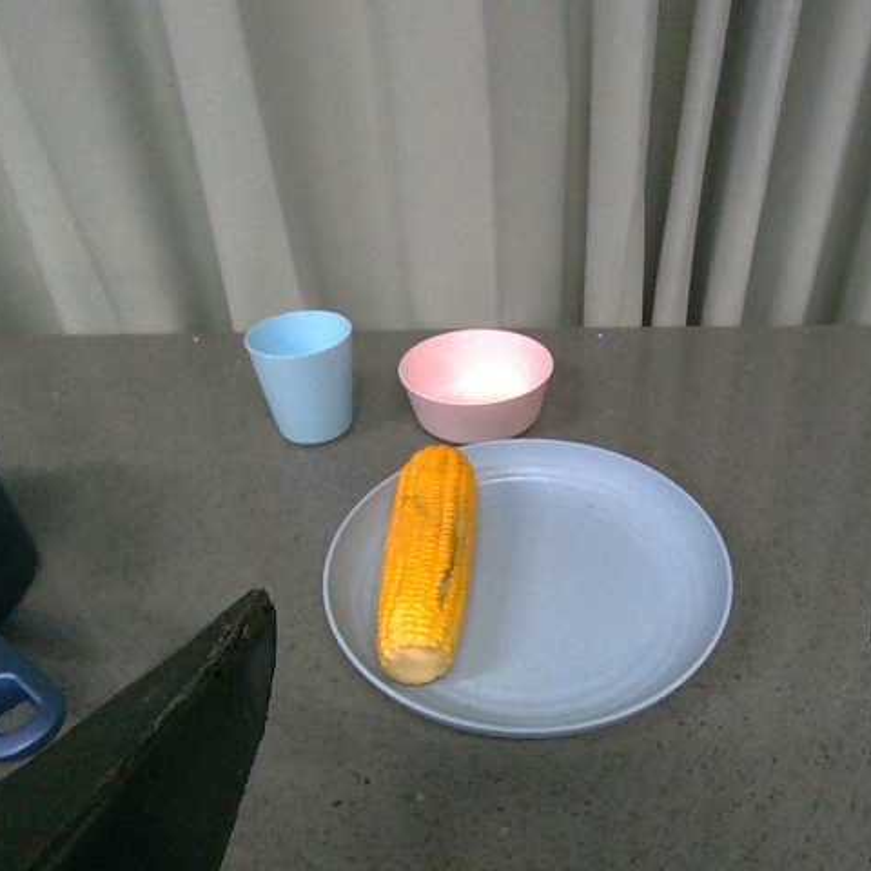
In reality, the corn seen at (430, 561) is 4.6 centimetres wide.
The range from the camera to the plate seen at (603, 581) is 41.7 centimetres.
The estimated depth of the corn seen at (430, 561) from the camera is 37.3 centimetres.
